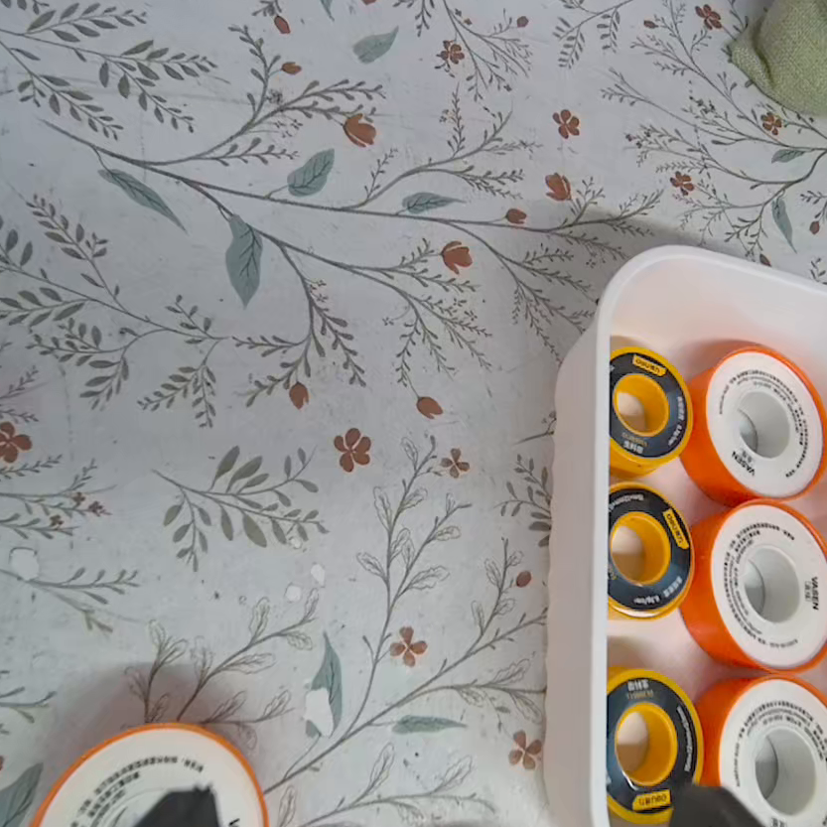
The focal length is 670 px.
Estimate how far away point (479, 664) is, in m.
0.277
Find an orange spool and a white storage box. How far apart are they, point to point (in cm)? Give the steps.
Orange spool: at (758, 442), depth ≈ 33.8 cm
White storage box: at (691, 301), depth ≈ 30.4 cm
Offset in the image plane ≈ 7.5 cm
Depth offset = 33.8 − 30.4 = 3.4 cm
Straight-line distance = √(offset in the image plane² + depth offset²) = √(7.5² + 3.4²) = 8.2 cm
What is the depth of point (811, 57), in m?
0.389
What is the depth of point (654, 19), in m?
0.401
